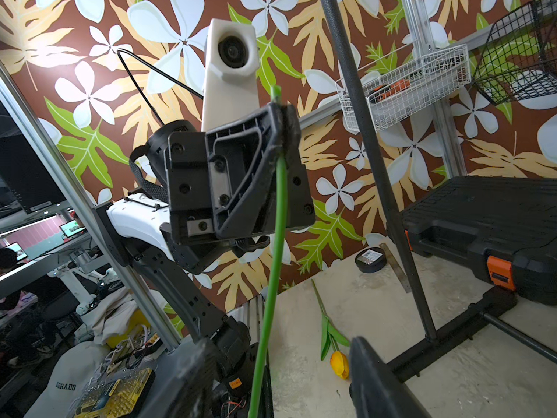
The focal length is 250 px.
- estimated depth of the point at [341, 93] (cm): 70.8
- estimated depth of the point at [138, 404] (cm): 58.2
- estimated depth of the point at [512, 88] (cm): 54.9
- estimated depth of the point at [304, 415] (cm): 41.3
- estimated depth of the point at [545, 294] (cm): 37.2
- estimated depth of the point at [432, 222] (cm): 57.8
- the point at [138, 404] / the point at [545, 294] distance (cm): 82.3
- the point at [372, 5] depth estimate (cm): 67.3
